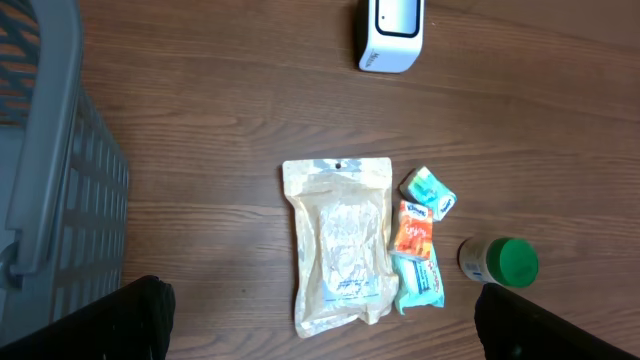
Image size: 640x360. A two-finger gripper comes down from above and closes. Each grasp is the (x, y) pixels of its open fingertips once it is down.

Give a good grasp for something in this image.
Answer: [[500, 231], [502, 292]]

